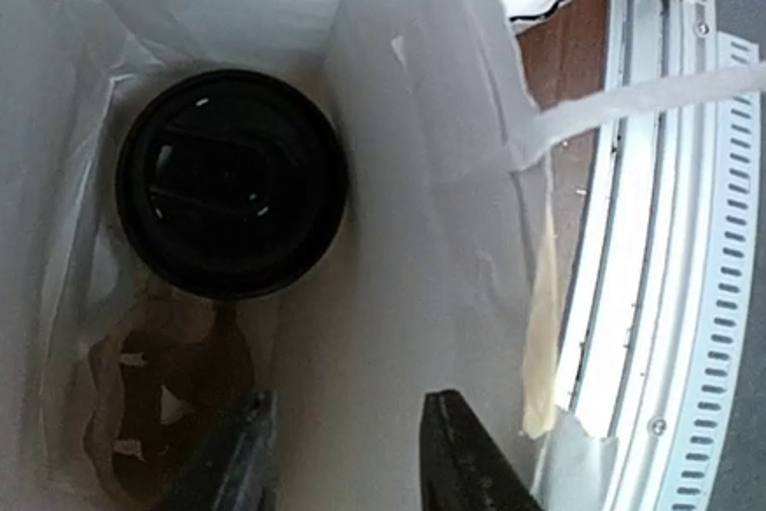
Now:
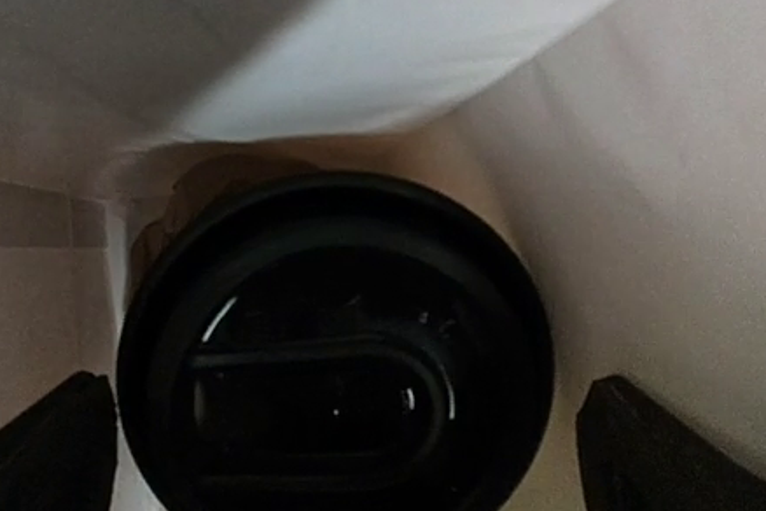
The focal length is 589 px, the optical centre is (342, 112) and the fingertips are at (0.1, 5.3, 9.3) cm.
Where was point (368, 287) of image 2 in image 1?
[256, 119]
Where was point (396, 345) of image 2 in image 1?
[262, 146]
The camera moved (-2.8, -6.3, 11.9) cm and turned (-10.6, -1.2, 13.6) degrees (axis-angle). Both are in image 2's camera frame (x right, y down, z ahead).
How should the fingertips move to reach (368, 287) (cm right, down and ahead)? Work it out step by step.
Match in image 1: (256, 119)
Lens distortion: small
Without the rotation = (256, 119) rotated by (10.6, 1.2, -13.6) degrees = (259, 29)
Shift in y = 29 - 287 = -258 px
Pixels from centre = 29 - 112 = -83 px
Depth = (focal length × move down - pixels from centre × move ahead) / shift = (589 × (-6.3) - (-83) × 11.9) / (-258) = (-3710.7 - (-987.7)) / (-258) = -2723 / (-258) = 10.6 cm
Right of the camera = (x - centre x) × depth / focal length = (368 - 342) × 10.6 / 589 = 0.5 cm
Down from the camera = (y - centre y) × depth / focal length = (287 - 112) × 10.6 / 589 = 3.1 cm
From the fingertips = (right, down, depth) - fingertips = (0.5, 3.1, 10.6) - (0.1, 5.3, 9.3) = (0.4, -2.2, 1.3) cm
Between the fingers? no
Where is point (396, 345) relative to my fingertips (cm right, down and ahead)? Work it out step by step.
Match in image 1: (262, 146)
Lens distortion: small
Without the rotation = (262, 146) rotated by (10.6, 1.2, -13.6) degrees = (272, 54)
Shift in y = 54 - 345 = -291 px
Pixels from centre = 54 - 112 = -58 px
Depth = (focal length × move down - pixels from centre × move ahead) / shift = (589 × (-6.3) - (-58) × 11.9) / (-291) = (-3710.7 - (-690.2)) / (-291) = -3020.5 / (-291) = 10.4 cm
Right of the camera ≈ 1.0 cm
Down from the camera ≈ 4.3 cm
From the fingertips = (right, down, depth) - fingertips = (1.0, 4.3, 10.4) - (0.1, 5.3, 9.3) = (0.9, -1.0, 1.1) cm
Between the fingers? maybe
